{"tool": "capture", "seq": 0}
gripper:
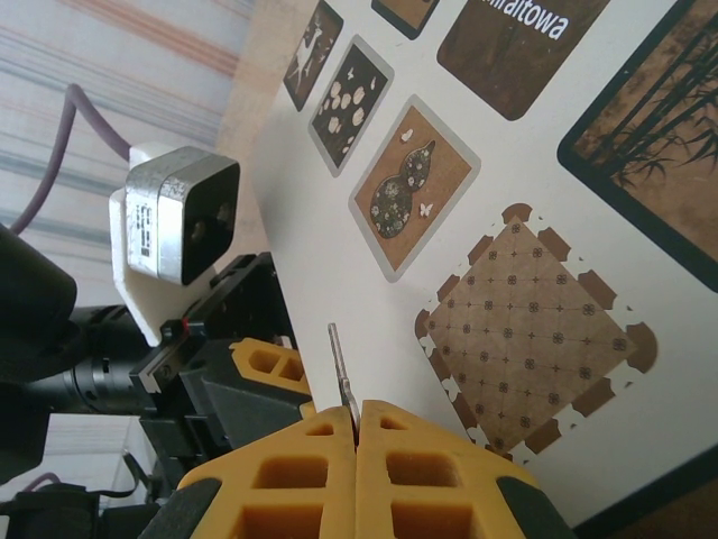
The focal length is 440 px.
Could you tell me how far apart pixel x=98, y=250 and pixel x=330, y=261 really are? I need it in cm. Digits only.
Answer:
61.4
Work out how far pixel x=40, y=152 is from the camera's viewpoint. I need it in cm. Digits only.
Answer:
57.2
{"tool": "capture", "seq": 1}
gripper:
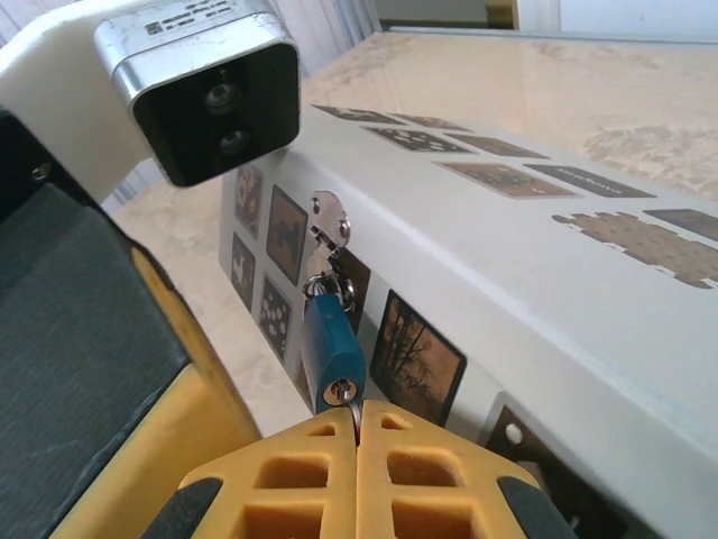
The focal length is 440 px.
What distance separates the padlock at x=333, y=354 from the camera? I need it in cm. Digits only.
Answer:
10.0
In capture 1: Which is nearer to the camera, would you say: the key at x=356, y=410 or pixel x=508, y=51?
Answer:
key at x=356, y=410
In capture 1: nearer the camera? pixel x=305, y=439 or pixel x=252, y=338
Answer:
pixel x=305, y=439
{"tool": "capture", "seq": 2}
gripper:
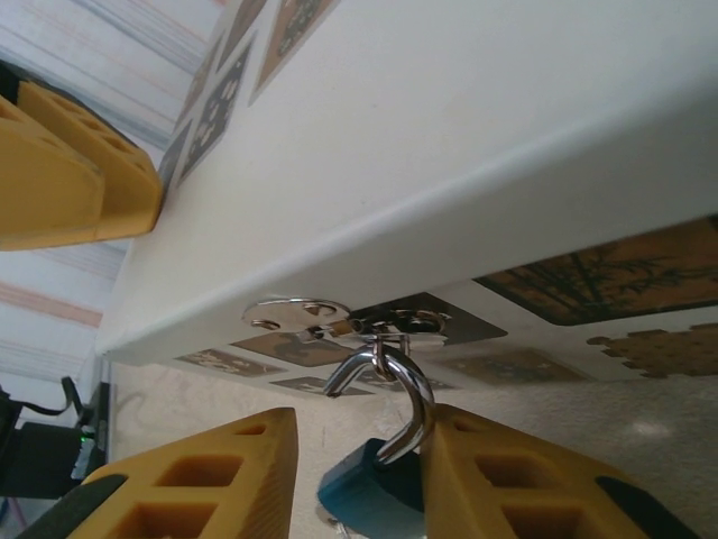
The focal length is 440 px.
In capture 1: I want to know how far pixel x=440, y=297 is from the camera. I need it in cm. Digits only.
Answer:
9.2
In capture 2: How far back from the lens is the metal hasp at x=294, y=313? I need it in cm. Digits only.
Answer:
7.5
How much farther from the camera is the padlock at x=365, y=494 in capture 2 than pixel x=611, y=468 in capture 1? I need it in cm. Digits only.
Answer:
2.2
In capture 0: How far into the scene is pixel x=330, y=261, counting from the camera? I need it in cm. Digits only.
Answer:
14.1
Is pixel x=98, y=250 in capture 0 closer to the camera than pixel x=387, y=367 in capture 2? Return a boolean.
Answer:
false
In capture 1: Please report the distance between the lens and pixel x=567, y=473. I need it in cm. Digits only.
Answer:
7.3
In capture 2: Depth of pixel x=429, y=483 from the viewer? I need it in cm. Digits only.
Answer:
8.4
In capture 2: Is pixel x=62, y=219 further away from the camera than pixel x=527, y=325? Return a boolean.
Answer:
true
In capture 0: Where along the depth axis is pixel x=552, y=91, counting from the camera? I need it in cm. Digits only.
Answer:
8.5
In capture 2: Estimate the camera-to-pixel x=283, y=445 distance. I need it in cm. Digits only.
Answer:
7.9
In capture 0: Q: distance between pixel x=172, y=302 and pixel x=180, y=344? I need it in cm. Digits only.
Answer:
2.1
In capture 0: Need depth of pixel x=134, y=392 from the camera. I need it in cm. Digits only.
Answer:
19.4
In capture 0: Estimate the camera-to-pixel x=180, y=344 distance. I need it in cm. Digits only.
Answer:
17.7
